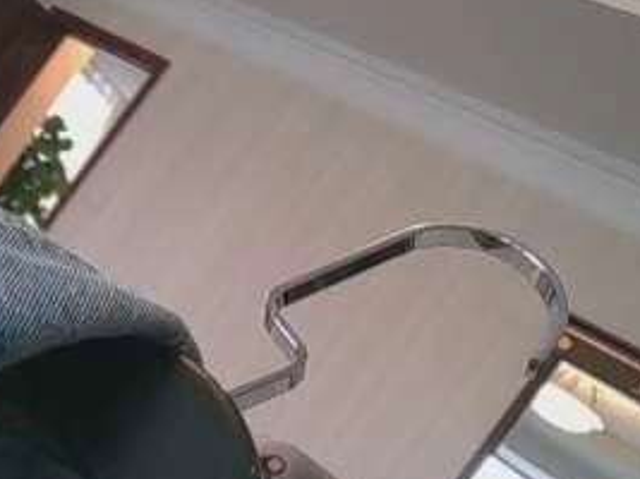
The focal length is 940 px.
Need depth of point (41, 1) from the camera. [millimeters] Depth: 5083 mm.
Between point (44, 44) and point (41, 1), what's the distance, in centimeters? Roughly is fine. Roughly 28 cm.
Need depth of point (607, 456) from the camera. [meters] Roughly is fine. Estimated at 3.40 m.
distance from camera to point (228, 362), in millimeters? Its depth is about 3921 mm.
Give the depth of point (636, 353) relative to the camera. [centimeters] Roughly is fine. I'd say 350 cm.
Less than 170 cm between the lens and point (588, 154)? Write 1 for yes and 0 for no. 0
